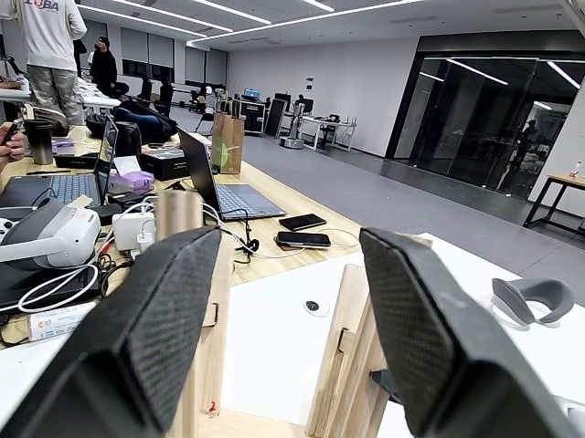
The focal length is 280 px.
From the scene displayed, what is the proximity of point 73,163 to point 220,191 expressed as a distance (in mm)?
609

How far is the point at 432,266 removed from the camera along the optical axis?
0.067 meters

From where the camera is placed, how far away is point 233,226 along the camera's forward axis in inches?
33.43

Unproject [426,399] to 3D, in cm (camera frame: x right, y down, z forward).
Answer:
(2.9, 3.8, 6.0)

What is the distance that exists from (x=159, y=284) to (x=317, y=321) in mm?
511

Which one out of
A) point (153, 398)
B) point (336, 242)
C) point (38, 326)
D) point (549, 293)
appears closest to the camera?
point (153, 398)

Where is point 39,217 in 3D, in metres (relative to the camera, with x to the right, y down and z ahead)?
(-0.441, -0.015, 0.486)

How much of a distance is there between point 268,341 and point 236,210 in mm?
567

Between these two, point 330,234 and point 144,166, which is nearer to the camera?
point 330,234

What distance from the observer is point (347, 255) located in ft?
2.562

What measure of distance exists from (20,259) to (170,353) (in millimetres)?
588

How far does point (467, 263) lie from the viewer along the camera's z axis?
0.835 m

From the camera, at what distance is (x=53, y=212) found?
0.512 metres

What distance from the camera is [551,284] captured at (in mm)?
618

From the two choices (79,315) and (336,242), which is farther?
(336,242)

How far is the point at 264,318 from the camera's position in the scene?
51.9cm

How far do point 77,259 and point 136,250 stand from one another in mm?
107

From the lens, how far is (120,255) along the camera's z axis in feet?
2.024

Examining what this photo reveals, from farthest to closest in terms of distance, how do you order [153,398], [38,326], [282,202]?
[282,202], [38,326], [153,398]

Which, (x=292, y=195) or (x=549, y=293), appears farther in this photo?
(x=292, y=195)

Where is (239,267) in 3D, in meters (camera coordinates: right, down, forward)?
(-0.124, 0.099, 0.663)

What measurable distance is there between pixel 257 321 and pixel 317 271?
226mm

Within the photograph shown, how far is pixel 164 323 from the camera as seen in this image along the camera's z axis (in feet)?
0.199
